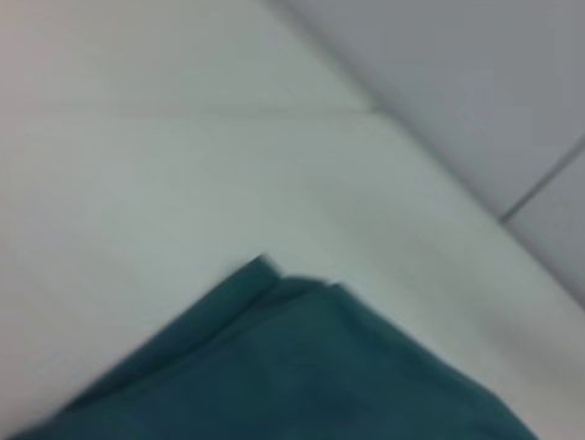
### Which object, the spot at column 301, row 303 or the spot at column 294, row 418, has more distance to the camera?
The spot at column 301, row 303.

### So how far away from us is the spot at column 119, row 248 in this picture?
Approximately 387 millimetres.

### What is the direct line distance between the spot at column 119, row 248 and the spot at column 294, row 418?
Approximately 126 millimetres.

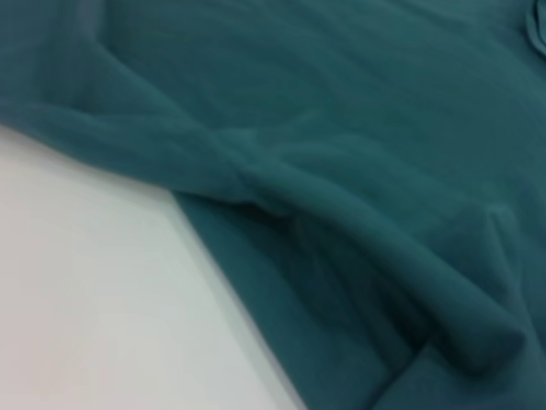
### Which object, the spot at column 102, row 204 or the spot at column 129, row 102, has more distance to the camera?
The spot at column 129, row 102.

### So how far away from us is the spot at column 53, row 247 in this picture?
Approximately 246 millimetres.

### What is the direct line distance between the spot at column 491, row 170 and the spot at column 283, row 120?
Approximately 115 millimetres.

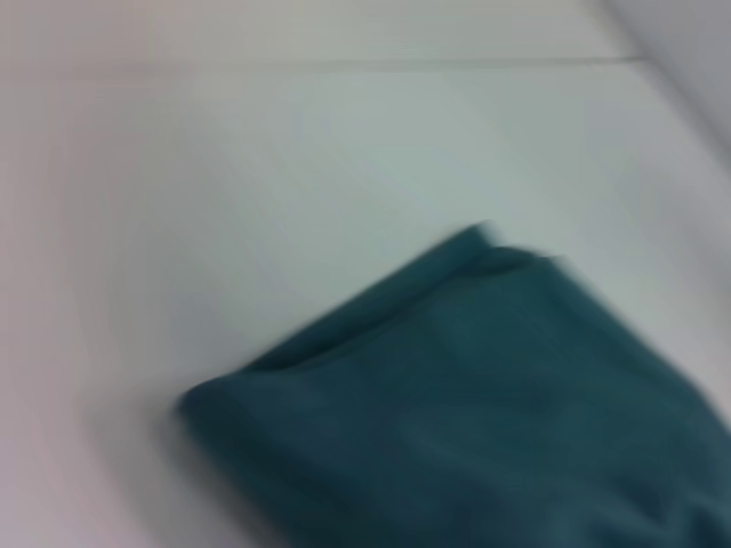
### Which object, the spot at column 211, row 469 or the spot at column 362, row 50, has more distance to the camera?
The spot at column 362, row 50.

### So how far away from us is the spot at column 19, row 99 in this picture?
Approximately 309 millimetres.

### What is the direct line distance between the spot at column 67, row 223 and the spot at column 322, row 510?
Approximately 154 millimetres.

